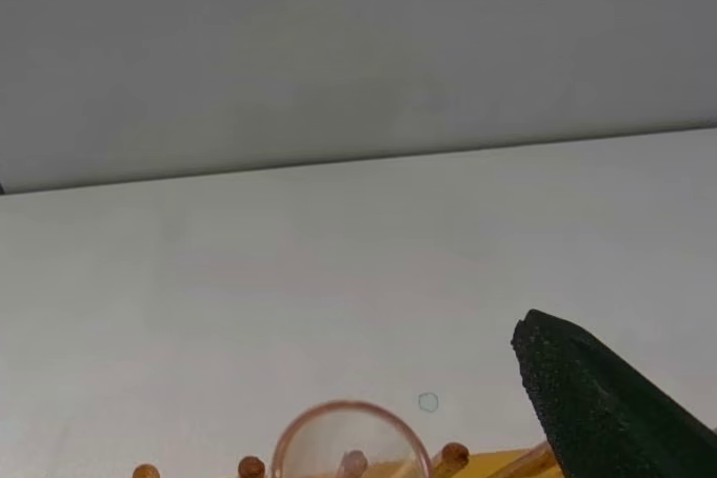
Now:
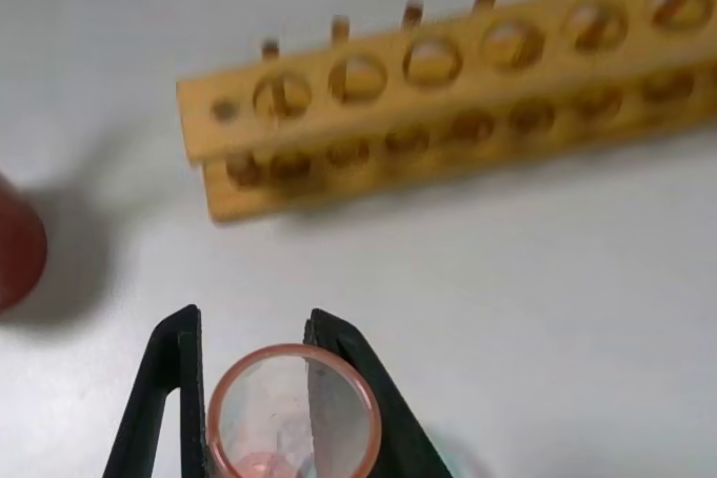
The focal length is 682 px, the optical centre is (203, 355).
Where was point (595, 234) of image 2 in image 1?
out of view
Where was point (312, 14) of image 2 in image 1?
[149, 386]
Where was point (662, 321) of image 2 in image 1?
out of view
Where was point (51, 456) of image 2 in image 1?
out of view
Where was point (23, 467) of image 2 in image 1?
out of view
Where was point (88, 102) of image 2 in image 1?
out of view
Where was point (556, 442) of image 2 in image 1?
out of view
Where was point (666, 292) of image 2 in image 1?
out of view
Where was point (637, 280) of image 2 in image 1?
out of view
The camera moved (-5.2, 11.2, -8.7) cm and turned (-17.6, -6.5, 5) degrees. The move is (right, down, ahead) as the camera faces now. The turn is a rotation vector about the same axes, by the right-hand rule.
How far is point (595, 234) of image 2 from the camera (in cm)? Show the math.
Same point in image 1: out of view, so can't triangulate
Estimated depth ≈ 32.7 cm
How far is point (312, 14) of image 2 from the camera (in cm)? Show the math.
Same point in image 1: (149, 386)
Lens distortion: small
Without the rotation = (149, 386) rotated by (17.6, 6.5, -5) degrees = (220, 174)
Shift in y = 174 − 14 = 160 px
Pixels from centre = 174 − 355 = -181 px
Depth = (focal length × move down − pixels from centre × move ahead) / shift = (682 × 11.2 − (-181) × (-8.7)) / 160 = (7638.4 − 1574.7) / 160 = 6063.7 / 160 = 37.9 cm
